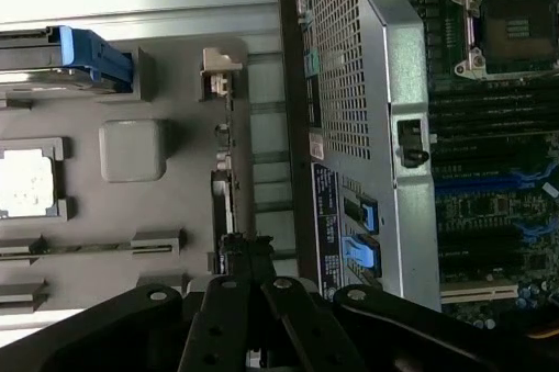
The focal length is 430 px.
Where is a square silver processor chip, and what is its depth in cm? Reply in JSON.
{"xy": [24, 186], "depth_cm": 32.5}
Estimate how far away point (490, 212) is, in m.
0.33
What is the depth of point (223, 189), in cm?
27.1
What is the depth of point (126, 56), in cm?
30.1
